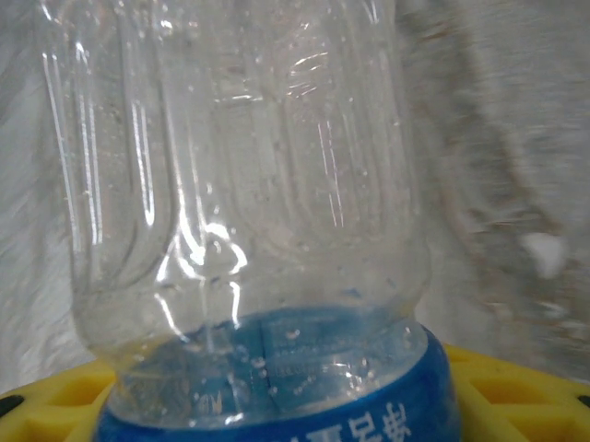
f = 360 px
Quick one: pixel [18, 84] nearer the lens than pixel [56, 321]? no
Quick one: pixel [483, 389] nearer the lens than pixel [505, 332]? yes
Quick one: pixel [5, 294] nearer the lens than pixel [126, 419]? no
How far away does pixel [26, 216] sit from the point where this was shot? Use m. 0.186
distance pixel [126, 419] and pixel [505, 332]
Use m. 0.157
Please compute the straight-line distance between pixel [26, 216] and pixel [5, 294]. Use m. 0.040
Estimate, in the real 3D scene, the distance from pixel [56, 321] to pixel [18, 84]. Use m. 0.145
